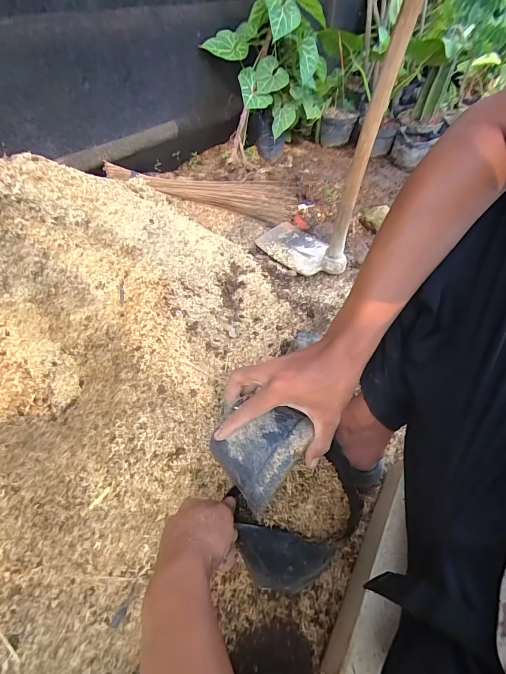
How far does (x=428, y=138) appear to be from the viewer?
148.2 cm

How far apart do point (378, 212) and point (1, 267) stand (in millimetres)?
1087

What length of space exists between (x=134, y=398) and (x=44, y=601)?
28.9 cm

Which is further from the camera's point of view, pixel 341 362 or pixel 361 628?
pixel 361 628

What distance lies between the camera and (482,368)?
12.74 inches

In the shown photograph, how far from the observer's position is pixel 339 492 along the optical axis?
0.459 m

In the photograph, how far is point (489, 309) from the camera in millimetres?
326

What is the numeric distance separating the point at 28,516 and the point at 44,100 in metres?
0.981

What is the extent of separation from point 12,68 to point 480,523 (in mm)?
1211

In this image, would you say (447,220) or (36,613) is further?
(36,613)

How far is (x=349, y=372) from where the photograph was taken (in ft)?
1.113

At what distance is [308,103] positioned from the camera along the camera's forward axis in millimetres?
1619

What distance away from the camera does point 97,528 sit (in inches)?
18.74

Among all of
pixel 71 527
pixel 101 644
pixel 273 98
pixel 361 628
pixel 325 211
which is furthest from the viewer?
pixel 273 98

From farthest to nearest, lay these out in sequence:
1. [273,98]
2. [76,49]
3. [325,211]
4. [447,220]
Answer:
[273,98] > [325,211] > [76,49] > [447,220]

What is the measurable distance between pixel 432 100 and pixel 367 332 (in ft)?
5.616

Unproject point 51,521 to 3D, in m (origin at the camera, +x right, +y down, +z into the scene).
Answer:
(-0.287, 0.263, 0.469)

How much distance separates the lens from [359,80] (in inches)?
78.23

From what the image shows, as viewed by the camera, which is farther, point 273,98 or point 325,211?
point 273,98

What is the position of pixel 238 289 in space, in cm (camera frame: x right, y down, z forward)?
(-4.0, -13.0, 90.9)

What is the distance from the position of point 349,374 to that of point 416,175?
206 millimetres

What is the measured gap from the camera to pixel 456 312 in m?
0.345

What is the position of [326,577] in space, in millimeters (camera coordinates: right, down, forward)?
(109, 358, 491)
